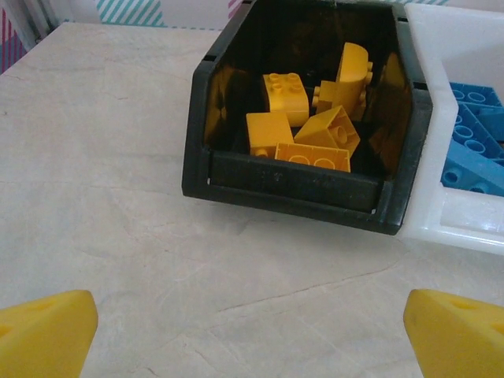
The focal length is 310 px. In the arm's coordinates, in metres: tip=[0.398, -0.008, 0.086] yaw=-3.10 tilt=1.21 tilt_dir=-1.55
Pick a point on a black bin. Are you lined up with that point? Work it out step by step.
Black bin: at (300, 186)
Going straight down, the gripper lands at: (243, 366)
Gap right in the picture ≈ 0.030 m
Gap up in the picture ≈ 0.077 m
Picture right, in the arm's axes = (cos(yaw), sin(yaw)) = (cos(-3.10), sin(-3.10)) = (-0.999, -0.042)
Picture up, in the arm's axes = (-sin(yaw), cos(yaw)) = (0.042, -0.999)
Move = gap right · picture right + gap up · picture up = 0.030 · (-0.999, -0.042) + 0.077 · (0.042, -0.999) = (-0.027, -0.078) m
Goal = tip + move = (0.398, -0.008) + (-0.027, -0.078) = (0.371, -0.086) m
Length of the move = √((-0.027)² + (-0.078)²) = 0.083 m
Lined up (within 0.02 m)? 0.083 ≥ 0.02, so no
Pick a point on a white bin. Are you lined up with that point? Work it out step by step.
White bin: at (465, 225)
Going straight down, the gripper lands at: (243, 366)
Gap right in the picture ≈ 0.110 m
Gap up in the picture ≈ 0.053 m
Picture right, in the arm's axes = (cos(yaw), sin(yaw)) = (cos(-3.10), sin(-3.10)) = (-0.999, -0.042)
Picture up, in the arm's axes = (-sin(yaw), cos(yaw)) = (0.042, -0.999)
Move = gap right · picture right + gap up · picture up = 0.110 · (-0.999, -0.042) + 0.053 · (0.042, -0.999) = (-0.108, -0.058) m
Goal = tip + move = (0.398, -0.008) + (-0.108, -0.058) = (0.290, -0.066) m
Length of the move = √((-0.108)² + (-0.058)²) = 0.123 m
Lined up (within 0.02 m)? 0.123 ≥ 0.02, so no
